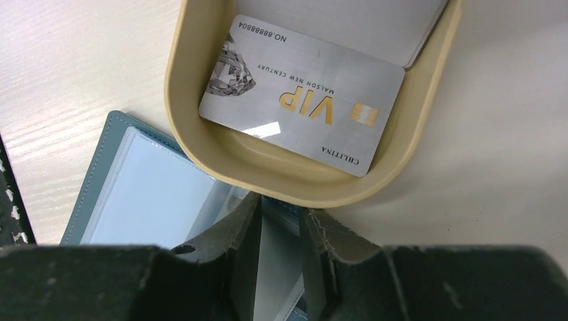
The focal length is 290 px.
Input: Width of the silver card at (301, 91) please. Tell me briefly.
Output: About 0.053 m across.
Input: What is the real-world size of the silver card at (301, 91) at its longest? Answer in a sentence.
Output: My estimate is 0.086 m.
Input: Based on this photo, what's the distance between the silver card at (301, 91) and the tan tray at (251, 164)? Answer in a sentence.
Output: It comes to 0.043 m.
